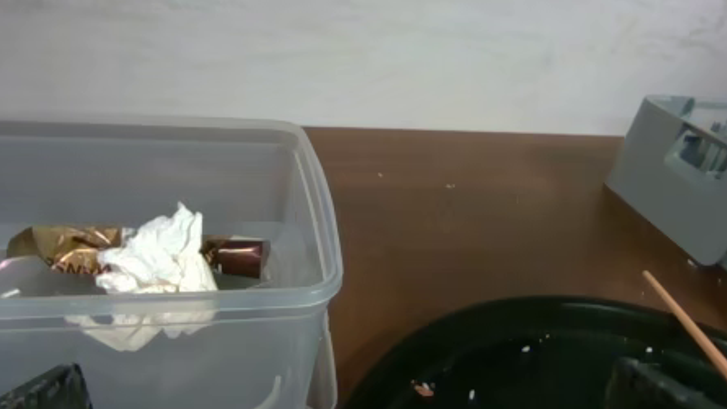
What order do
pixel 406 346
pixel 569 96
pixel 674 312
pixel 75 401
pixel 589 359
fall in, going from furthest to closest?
pixel 569 96 > pixel 674 312 > pixel 589 359 > pixel 406 346 > pixel 75 401

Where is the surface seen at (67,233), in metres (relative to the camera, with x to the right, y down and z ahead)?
(-0.193, 0.019, 0.339)

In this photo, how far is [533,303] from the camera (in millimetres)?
359

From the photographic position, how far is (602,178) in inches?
24.19

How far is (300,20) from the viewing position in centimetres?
57.2

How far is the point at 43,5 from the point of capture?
0.511 meters

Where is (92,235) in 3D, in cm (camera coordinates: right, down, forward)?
(-17.8, 2.0, 34.3)

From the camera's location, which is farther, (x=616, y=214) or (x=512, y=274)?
(x=616, y=214)

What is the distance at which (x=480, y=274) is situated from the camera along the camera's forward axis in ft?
1.390

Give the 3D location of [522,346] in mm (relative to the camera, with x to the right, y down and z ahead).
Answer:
(104, 93, 348)

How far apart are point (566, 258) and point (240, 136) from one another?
292 millimetres

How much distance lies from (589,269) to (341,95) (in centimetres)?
33.4

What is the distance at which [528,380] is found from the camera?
12.84 inches

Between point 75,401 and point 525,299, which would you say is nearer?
point 75,401

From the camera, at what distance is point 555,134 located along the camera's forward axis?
71.6 cm

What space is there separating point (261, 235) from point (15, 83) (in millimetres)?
354

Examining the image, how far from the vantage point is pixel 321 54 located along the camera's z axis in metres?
0.596

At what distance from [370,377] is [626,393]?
216mm

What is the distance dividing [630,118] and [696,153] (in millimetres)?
251

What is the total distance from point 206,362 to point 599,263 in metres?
0.361

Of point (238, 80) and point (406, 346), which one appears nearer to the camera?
point (406, 346)

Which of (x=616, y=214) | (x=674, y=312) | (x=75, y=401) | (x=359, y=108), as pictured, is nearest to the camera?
(x=75, y=401)

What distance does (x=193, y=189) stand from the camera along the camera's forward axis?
1.233 feet
